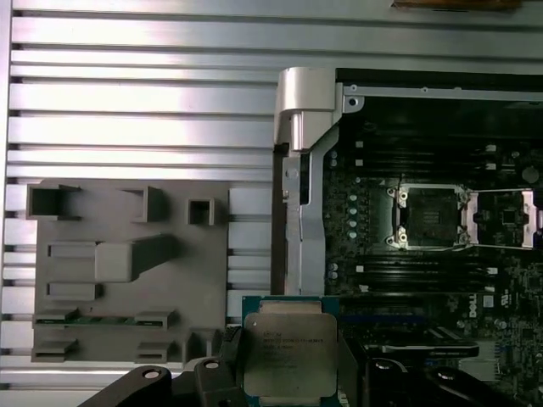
Which object has the greater depth, the grey fixture block located at (120, 271) or the cpu located at (288, 352)?
A. the grey fixture block B. the cpu
A.
Which object has the greater depth, the point at (100, 89) or the point at (335, 100)?
A. the point at (100, 89) B. the point at (335, 100)
A.
Which object has the greater depth, the point at (209, 378) or the open motherboard socket located at (424, 216)?
A. the point at (209, 378) B. the open motherboard socket located at (424, 216)
B.
Which object has the greater depth, the point at (457, 354) or the point at (495, 305)?
A. the point at (457, 354) B. the point at (495, 305)
B.
Where along the depth axis is the point at (52, 380), counting from the camera?
A. 15.2 inches B. 31.1 inches
A.
